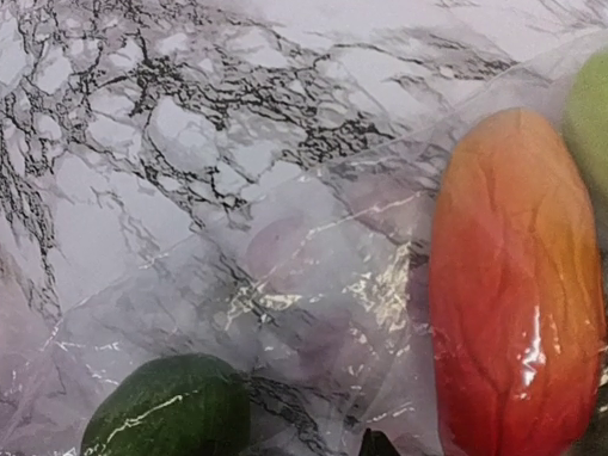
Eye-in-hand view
Input: Which sits further from the lens, the point at [513, 174] or the point at [188, 81]? Use a full sentence.
Output: Of the point at [188, 81] and the point at [513, 174], the one farther from the camera is the point at [188, 81].
Input: the depth at the point at [5, 328] in millimeters? Use a full sentence.
Output: Seen from the camera, the point at [5, 328] lies at a depth of 150 mm.
Input: Find the depth of the point at [381, 42]. (in millimeters) Use a full sentence.
Output: From the lens, the point at [381, 42] is about 156 mm away.
Input: Estimate how far from the lens the point at [245, 14] is. (in millimeters) Use a full sentence.
Output: As far as I can tell, the point at [245, 14] is 166 mm from the camera.
Input: Checking: how far is the point at [43, 350] from my camera right now in millimeters? Use a full sentence.
Output: The point at [43, 350] has a depth from the camera of 146 mm.
Input: Measure how far the point at [5, 328] and the point at [459, 34] are from each other. (in millimeters) Use a full sentence.
Output: Between the point at [5, 328] and the point at [459, 34], the distance is 240 mm.
Input: What's the straight distance from the point at [188, 81] over to the point at [513, 174] in millimeters? Use a full sentence.
Output: From the point at [188, 81] to the point at [513, 174] it is 131 mm.
Input: If you stretched a string from the point at [43, 350] straight to the point at [245, 14], how long would it be in millimeters? Use a full sentence.
Output: The estimated distance from the point at [245, 14] to the point at [43, 350] is 171 mm.
